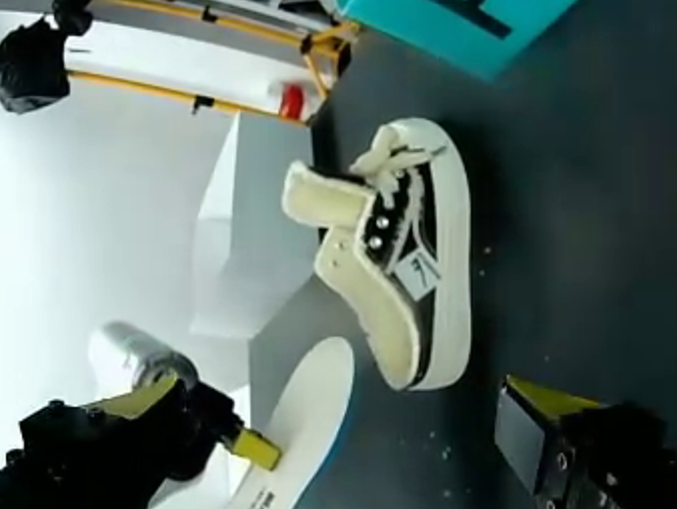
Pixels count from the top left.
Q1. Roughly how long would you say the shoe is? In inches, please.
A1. 8.3 inches

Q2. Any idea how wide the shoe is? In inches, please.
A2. 5.1 inches

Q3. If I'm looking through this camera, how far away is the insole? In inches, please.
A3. 12.5 inches

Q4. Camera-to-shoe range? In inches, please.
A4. 13.4 inches

